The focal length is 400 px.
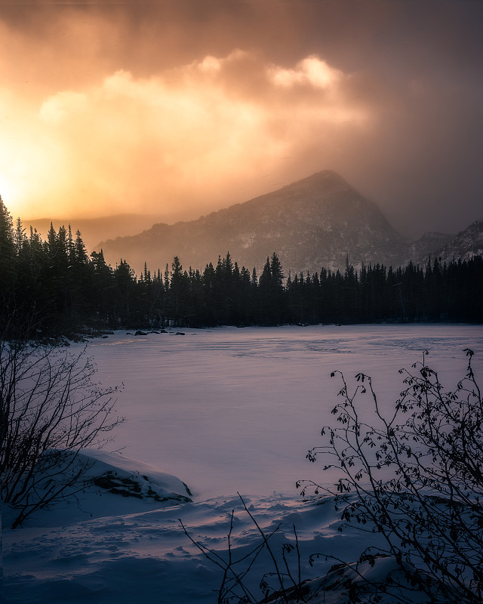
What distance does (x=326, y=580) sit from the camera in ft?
10.3

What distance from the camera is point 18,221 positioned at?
75.6 metres

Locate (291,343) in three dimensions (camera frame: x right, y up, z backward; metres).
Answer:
(5.57, -4.57, -44.53)

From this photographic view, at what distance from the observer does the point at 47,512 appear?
19.1ft

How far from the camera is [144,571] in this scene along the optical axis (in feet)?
12.9

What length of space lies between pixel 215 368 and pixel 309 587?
73.0ft

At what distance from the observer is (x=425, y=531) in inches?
181

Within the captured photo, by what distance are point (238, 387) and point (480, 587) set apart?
647 inches

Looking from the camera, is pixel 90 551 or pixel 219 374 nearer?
pixel 90 551

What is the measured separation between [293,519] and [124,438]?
6955 mm

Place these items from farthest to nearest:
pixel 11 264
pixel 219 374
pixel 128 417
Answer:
pixel 11 264 → pixel 219 374 → pixel 128 417

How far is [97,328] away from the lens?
61750 millimetres

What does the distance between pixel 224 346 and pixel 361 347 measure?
1400 centimetres

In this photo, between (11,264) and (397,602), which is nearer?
(397,602)

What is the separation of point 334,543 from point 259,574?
108 cm

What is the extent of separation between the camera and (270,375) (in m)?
22.2

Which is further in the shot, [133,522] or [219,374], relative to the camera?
[219,374]

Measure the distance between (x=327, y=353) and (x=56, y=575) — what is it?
30.5 m

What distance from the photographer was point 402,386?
17.9m

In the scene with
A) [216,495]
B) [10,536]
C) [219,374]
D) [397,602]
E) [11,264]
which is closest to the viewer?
[397,602]

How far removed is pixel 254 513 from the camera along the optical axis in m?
5.95

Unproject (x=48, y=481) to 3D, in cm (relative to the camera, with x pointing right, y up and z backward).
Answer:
(-296, -275, -615)

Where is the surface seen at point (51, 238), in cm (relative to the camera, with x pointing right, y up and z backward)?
(-3510, 1179, -7419)
